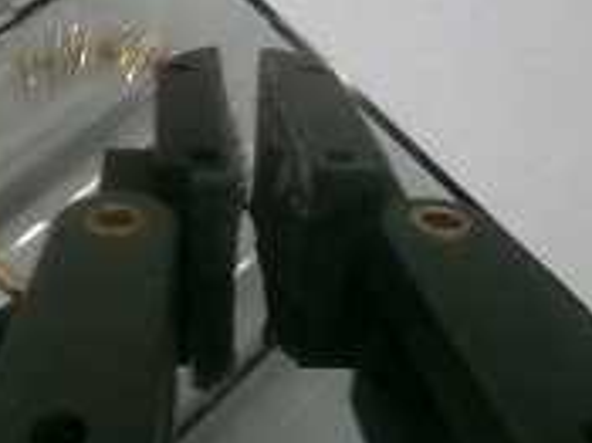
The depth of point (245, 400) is 134 mm.
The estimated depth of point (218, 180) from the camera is 83 mm.
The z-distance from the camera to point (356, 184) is 83 mm.
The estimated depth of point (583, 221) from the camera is 164 mm.
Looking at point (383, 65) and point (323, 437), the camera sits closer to point (323, 437).
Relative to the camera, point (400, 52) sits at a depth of 169 mm.
